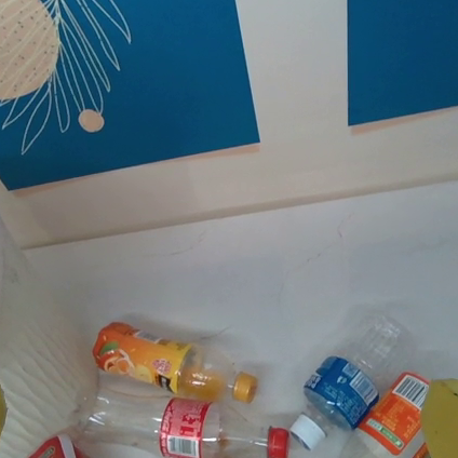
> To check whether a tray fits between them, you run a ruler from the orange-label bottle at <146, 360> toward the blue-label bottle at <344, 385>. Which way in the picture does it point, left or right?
right
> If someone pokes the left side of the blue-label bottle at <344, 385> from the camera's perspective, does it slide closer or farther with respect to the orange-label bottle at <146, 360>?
farther
